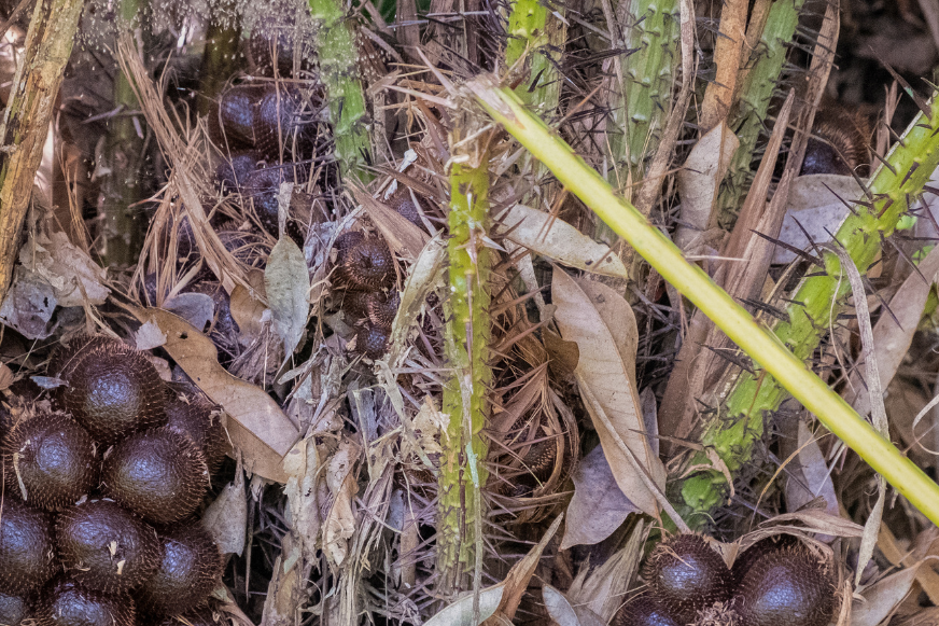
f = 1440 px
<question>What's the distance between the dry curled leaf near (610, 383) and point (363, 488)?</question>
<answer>about 148mm</answer>
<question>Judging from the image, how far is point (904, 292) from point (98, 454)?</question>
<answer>about 448mm</answer>
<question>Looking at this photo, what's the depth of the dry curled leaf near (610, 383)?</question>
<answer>about 765mm</answer>
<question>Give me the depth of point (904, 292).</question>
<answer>about 788mm</answer>
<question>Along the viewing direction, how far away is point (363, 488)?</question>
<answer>about 802mm</answer>
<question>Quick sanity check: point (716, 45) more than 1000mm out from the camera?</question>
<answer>no</answer>
